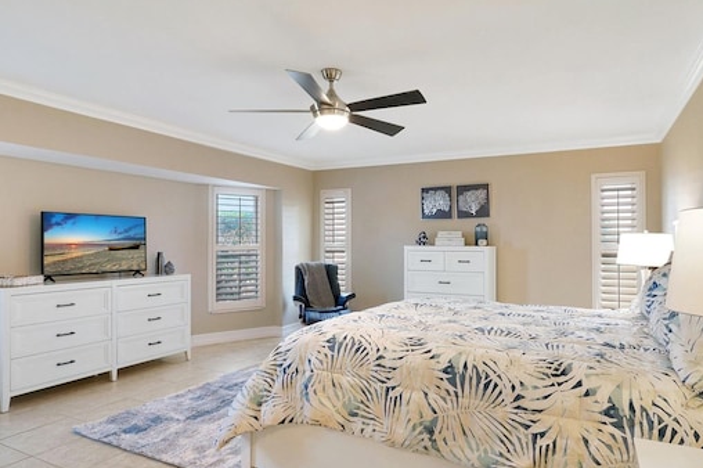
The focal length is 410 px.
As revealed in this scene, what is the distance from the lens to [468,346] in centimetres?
188

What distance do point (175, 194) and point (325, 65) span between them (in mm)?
3188

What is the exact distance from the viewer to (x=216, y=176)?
201 inches

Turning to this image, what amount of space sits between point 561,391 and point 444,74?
228cm

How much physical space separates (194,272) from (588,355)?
485 centimetres

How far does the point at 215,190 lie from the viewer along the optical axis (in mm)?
5697

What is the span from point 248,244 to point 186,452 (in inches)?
140

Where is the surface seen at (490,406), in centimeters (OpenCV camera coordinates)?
(58, 72, 164)

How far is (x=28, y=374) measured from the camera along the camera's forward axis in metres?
3.54

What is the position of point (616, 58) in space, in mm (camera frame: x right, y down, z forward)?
(1749, -1150, 2629)

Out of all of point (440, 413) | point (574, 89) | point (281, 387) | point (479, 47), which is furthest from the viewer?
point (574, 89)

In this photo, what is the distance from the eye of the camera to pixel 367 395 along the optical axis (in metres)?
1.93

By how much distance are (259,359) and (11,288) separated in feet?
7.54

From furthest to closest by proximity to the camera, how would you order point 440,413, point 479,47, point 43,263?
point 43,263 → point 479,47 → point 440,413

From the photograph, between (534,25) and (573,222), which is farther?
(573,222)

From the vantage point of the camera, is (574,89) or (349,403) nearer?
(349,403)

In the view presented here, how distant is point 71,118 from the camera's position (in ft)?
12.6

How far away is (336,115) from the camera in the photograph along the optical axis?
2.79 m

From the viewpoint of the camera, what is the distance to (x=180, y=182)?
533cm

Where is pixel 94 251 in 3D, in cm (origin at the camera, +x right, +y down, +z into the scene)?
(-257, 19, 441)

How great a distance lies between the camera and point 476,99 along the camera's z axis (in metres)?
3.42

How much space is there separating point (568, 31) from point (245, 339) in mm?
5105

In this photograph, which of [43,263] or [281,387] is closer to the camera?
[281,387]
